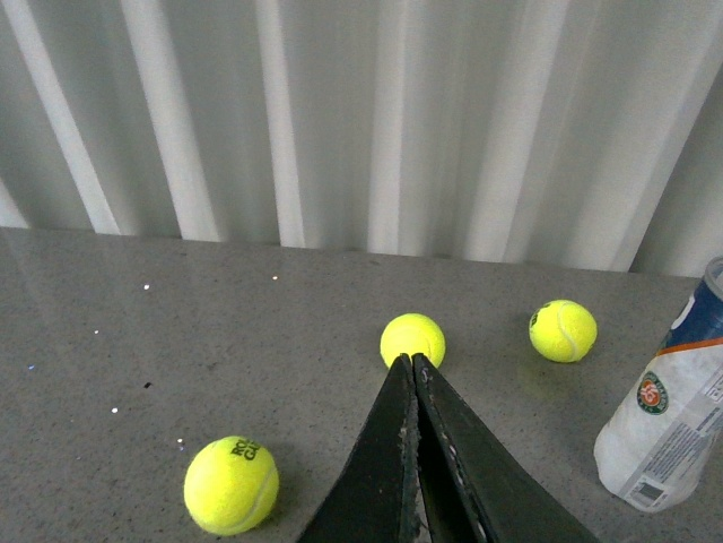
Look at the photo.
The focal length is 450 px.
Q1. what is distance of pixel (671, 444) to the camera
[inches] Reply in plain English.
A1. Relative to the camera, pixel (671, 444) sits at a depth of 12.3 in.

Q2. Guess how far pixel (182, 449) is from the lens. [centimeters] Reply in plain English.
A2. In camera coordinates, pixel (182, 449) has a depth of 39.3 cm.

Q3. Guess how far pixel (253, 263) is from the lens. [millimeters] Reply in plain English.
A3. Seen from the camera, pixel (253, 263) lies at a depth of 652 mm.

